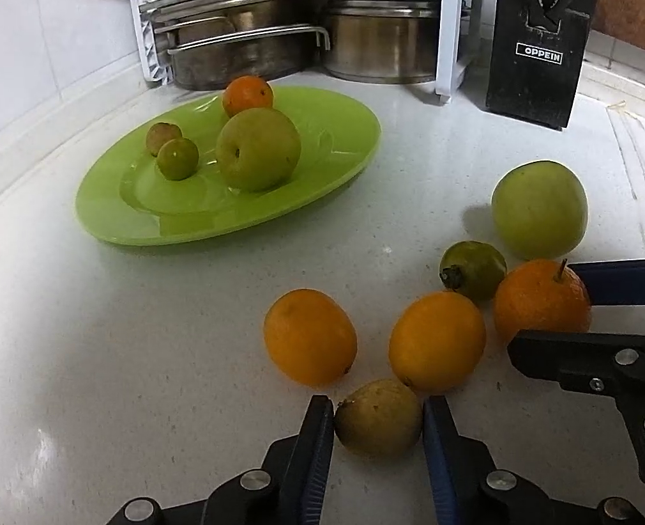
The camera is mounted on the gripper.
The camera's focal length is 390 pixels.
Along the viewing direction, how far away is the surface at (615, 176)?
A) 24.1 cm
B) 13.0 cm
A
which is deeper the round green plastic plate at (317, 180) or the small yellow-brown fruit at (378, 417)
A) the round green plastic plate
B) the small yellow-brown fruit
A
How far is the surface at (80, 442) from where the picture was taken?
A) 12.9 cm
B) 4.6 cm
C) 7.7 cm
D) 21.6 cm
A
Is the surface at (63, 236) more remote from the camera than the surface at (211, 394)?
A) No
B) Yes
B
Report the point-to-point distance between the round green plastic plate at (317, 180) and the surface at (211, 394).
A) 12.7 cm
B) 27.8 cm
A
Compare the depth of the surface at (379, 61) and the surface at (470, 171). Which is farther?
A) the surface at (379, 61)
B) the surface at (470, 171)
A
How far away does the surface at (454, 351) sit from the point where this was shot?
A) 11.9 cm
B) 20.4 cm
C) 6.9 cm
A
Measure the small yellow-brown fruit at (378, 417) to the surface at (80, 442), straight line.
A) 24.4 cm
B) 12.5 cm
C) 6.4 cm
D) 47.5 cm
B
